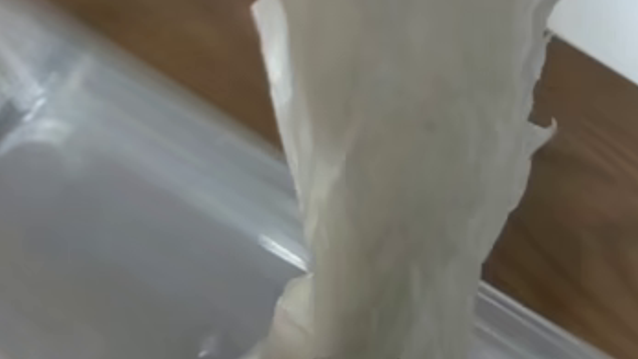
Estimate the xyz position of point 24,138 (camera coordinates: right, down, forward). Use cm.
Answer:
(-14.8, -2.1, 30.8)

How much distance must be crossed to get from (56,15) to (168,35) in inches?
2.40

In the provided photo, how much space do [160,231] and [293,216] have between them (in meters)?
0.067

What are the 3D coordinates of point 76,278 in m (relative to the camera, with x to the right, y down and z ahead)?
(-0.116, 0.047, 0.292)

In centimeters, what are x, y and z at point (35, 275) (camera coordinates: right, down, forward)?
(-13.4, 4.5, 29.0)

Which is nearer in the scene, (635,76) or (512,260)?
(512,260)

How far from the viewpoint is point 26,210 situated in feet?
0.979

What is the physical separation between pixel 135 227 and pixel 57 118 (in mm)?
70

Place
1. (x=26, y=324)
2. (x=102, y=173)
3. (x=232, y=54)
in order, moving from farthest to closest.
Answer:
(x=232, y=54), (x=102, y=173), (x=26, y=324)

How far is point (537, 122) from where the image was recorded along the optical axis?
349 millimetres

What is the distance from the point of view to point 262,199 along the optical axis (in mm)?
314

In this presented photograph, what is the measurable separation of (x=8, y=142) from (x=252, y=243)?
0.434 feet

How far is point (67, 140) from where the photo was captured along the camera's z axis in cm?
31.1

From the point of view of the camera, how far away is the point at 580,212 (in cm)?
33.5

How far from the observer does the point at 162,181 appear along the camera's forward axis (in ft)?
1.021

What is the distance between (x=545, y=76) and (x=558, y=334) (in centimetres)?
15.4

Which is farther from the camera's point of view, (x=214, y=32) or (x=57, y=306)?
(x=214, y=32)

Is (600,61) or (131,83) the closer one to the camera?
(131,83)

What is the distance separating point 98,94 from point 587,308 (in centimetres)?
28.6

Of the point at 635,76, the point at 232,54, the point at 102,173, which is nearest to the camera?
the point at 102,173

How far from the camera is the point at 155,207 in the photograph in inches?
12.09

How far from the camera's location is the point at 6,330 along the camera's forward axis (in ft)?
0.924

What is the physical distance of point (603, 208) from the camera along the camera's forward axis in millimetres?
338
